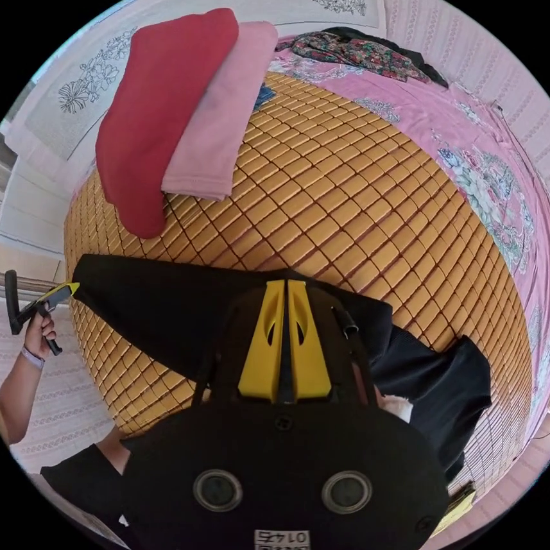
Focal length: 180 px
From this vantage point, how far off is the surface at column 323, row 241, in inches? Digits only.
8
Camera-to-surface at column 315, row 224 range, in inches? Digits only.
8
Give me the range from the camera to the surface at column 384, row 344. I need it in inches. Digits only.
6
quick check: the surface at column 252, row 197 or the surface at column 415, row 307 closer to cam?
surface at column 415, row 307
Find the depth of the surface at column 372, row 232. I need it in inches. Digits only.
8
Please compute the straight-line distance between the surface at column 384, row 344 and the surface at column 372, row 232. I need it in inches. Digits only.
5
Is the surface at column 440, row 208 less than 14 inches away from where the picture was taken? Answer yes or no.
Yes.
